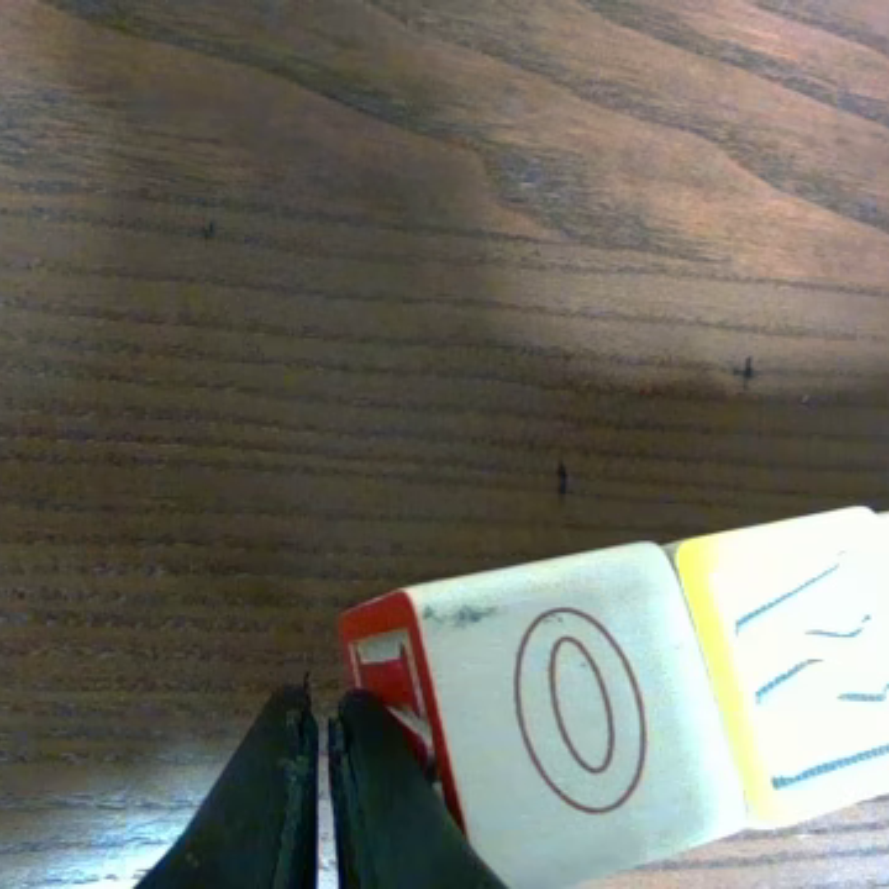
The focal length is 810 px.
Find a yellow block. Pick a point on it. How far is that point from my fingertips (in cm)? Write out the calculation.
Where the fingertips would meet: at (321, 728), depth: about 9.5 cm
Yellow block: at (818, 680), depth: about 8.4 cm
Ahead = object depth - fingertip depth = 8.4 - 9.5 = -1.1 cm
Right of the fingertips: about 5.2 cm
Down from the fingertips: about -0.9 cm
Distance = sqrt(ahead^2 + right^2 + down^2) = sqrt((-1.1)^2 + 5.2^2 + (-0.9)^2) = 5.4 cm
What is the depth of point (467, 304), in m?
0.117
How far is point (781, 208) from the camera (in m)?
0.132
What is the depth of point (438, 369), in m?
0.115
